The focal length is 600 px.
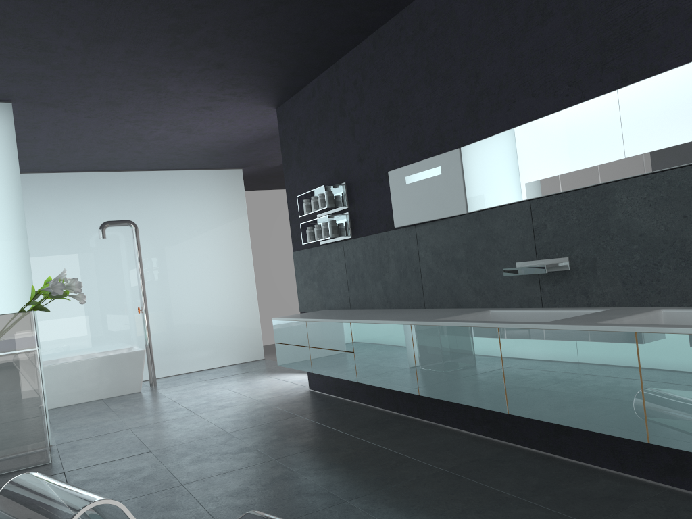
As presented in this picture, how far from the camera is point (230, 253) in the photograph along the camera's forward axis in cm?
1159

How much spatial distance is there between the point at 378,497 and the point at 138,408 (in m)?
5.16

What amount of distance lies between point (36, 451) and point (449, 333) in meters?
4.25

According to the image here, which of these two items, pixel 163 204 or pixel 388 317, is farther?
pixel 163 204

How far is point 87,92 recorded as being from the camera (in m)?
6.55

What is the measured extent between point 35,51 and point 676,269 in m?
5.41

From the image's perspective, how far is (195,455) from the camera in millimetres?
5474

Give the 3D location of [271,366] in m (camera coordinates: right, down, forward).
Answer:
(-1.33, 1.67, 10.66)

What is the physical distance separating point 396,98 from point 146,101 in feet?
10.5

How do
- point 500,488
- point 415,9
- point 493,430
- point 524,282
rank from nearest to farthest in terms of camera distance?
point 500,488 → point 524,282 → point 493,430 → point 415,9

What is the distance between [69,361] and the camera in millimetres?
9063

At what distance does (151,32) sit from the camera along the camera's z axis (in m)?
5.24

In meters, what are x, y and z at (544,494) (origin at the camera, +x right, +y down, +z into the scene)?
(1.22, 1.37, 3.69)

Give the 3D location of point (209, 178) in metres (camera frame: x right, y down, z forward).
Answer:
(-2.62, -1.81, 11.46)

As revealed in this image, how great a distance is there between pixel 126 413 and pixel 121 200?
4.34 metres

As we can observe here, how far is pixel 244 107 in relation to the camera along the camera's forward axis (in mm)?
7793

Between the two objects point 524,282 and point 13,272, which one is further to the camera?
point 13,272

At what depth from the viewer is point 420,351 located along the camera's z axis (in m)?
4.40

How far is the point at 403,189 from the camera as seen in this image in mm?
5466

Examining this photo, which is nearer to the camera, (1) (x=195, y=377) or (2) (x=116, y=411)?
(2) (x=116, y=411)

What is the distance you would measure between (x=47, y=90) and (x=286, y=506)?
198 inches

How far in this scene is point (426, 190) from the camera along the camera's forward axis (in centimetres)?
522

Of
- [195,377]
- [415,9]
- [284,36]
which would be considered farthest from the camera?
[195,377]
